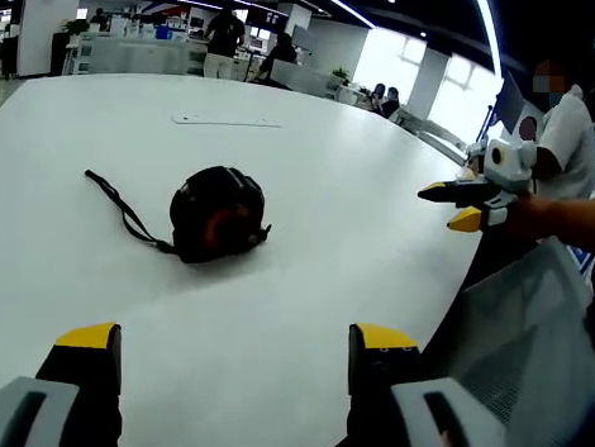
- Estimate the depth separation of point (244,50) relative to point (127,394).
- 3.00 m
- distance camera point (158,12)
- 4.40 m
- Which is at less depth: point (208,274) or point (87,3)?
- point (208,274)
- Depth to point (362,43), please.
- 5.55 m
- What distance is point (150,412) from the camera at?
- 0.12 m
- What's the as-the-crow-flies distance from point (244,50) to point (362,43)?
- 4.06 m
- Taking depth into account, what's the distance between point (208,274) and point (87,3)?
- 7.26 m
